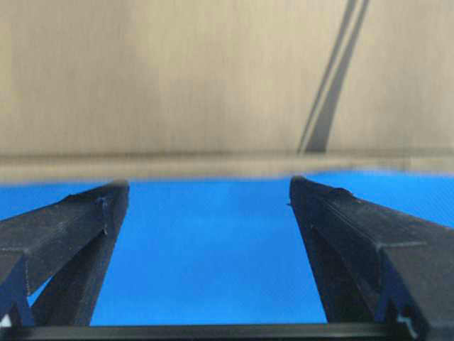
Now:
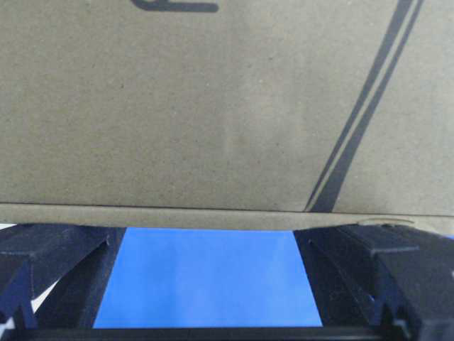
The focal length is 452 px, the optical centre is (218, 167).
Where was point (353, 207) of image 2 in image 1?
moved
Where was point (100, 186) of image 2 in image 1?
moved
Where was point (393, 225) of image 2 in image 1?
moved
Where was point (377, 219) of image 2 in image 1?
moved
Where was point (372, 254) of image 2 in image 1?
on the gripper
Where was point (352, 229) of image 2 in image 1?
on the gripper
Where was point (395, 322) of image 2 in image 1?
on the gripper
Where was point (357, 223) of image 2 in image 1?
moved
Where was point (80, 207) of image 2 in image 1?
moved
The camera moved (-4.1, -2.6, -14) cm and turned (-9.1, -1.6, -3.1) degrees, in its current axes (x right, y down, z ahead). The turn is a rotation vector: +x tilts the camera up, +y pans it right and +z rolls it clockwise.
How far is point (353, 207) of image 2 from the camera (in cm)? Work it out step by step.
In image 1: it moved, so can't triangulate
Estimated depth ≈ 10.6 cm
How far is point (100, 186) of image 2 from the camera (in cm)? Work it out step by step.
In image 1: it moved, so can't triangulate
Estimated depth ≈ 10.4 cm
